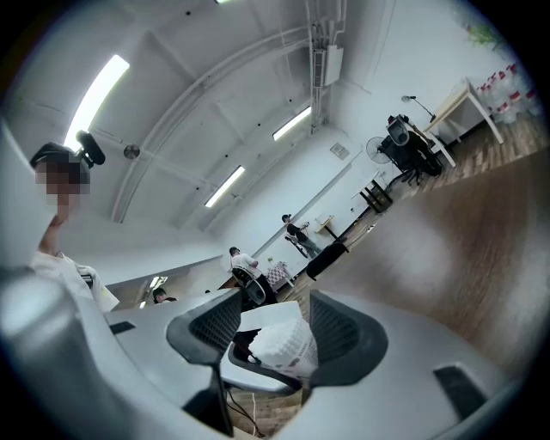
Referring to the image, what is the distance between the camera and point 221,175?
2.96m

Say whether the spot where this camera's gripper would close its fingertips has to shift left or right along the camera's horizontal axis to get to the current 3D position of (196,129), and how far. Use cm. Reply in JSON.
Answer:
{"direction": "left", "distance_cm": 130.3}

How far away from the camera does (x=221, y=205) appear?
3.69 meters

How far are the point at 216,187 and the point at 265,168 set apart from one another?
1491 millimetres

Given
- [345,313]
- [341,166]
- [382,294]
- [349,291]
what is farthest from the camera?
[341,166]

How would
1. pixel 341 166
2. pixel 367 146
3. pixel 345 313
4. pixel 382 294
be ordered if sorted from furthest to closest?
pixel 341 166, pixel 367 146, pixel 382 294, pixel 345 313

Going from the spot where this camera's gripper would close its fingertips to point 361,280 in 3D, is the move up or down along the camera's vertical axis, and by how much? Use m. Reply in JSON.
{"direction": "down", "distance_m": 0.164}

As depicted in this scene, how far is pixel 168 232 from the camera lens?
8.491 ft

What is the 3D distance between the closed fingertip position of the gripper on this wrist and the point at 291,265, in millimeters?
3765

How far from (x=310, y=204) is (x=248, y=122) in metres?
2.54

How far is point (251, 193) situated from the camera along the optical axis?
3859mm

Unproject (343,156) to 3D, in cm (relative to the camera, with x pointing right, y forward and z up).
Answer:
(201.9, 331.2, 199.7)

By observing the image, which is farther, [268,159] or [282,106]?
[268,159]

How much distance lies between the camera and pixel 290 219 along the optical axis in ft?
11.92

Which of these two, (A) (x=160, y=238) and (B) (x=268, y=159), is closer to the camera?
(A) (x=160, y=238)

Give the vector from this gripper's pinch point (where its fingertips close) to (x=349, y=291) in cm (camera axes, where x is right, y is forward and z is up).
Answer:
(29.6, 32.5, -20.8)

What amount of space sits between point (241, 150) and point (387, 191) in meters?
3.92

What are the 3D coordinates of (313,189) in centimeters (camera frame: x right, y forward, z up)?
(109.0, 352.1, 99.3)

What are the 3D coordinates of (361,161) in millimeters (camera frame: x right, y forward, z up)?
(2565, 3212, 1856)

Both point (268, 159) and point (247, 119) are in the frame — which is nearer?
point (247, 119)

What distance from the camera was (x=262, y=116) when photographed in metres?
2.35

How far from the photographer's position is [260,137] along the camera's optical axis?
9.263 ft

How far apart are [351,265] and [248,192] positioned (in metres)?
3.69

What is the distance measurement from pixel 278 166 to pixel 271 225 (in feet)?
5.88

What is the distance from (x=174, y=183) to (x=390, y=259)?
3157 mm

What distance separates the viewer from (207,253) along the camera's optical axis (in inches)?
131.63

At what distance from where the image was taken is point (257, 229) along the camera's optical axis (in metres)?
3.84
